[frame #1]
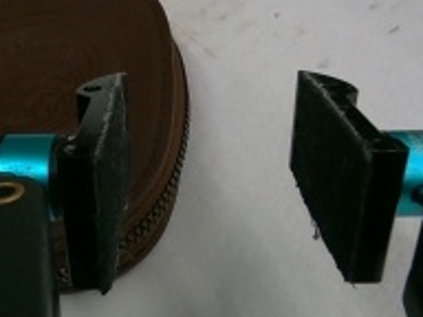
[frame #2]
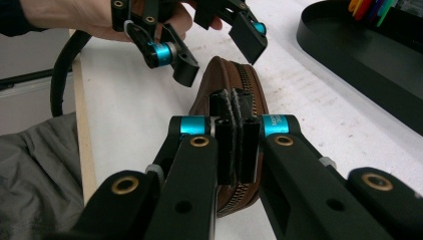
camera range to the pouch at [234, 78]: 123 mm
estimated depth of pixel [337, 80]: 257 mm
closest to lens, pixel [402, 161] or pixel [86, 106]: pixel [402, 161]
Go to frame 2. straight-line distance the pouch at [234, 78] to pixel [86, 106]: 193 mm
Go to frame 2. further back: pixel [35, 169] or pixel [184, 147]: pixel [35, 169]
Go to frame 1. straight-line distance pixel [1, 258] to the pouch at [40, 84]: 94 mm
